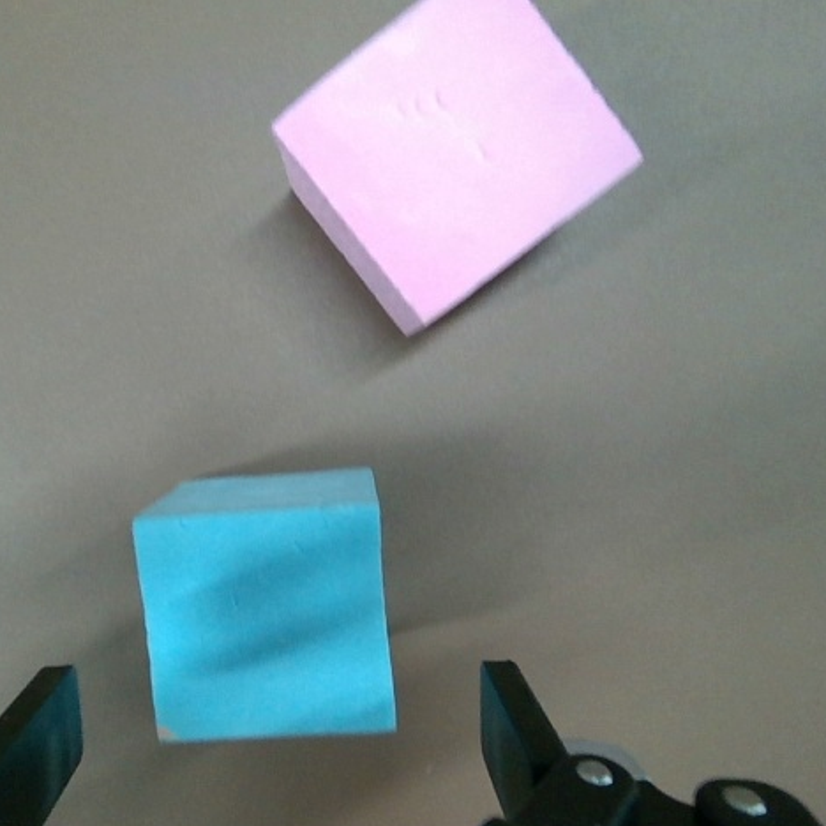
Does the light blue block at (258, 567) have to shift right or left so it's in the horizontal middle of the photo? Right.
The pink block at (458, 138) is the goal: which vertical direction on screen gets the light blue block at (258, 567) there? Up.
Quick one: in the image, is the pink block at (458, 138) right of the light blue block at (258, 567) or left of it? Right.
